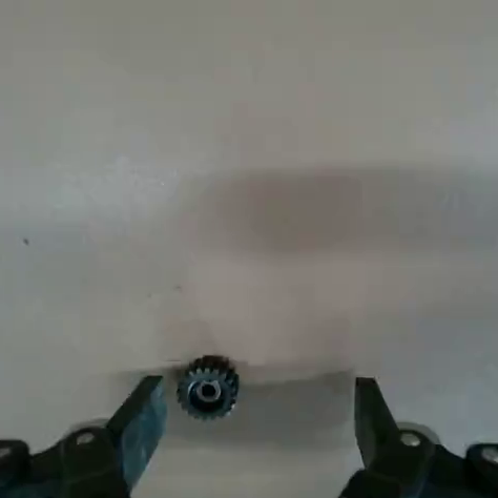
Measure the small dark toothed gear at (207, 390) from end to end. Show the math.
Actual size ≈ 2.2 cm
Endpoints: (202, 418), (214, 356)
Size in pixels = sqrt((214 - 202)^2 + (418 - 356)^2) = 63 px
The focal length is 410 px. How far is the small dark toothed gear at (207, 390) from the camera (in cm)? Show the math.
Depth = focal length * actual size / size in pixels = 410 * 2.2 / 63 = 14.3 cm
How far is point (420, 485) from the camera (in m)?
0.08
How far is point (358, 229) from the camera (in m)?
0.15
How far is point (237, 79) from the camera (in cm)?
14.1
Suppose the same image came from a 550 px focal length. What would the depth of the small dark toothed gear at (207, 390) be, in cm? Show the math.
Depth = focal length * actual size / size in pixels = 550 * 2.2 / 63 = 19.2 cm
